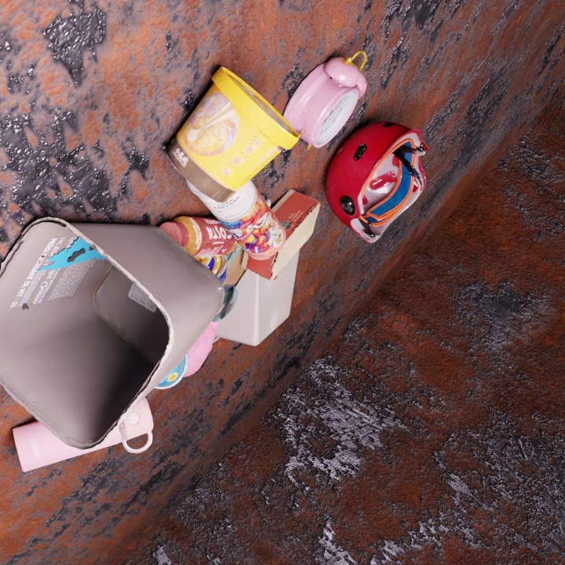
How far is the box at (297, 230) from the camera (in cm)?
125.1
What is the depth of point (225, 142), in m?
0.762
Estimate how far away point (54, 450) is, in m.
1.032
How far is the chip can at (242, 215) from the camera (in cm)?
98.2
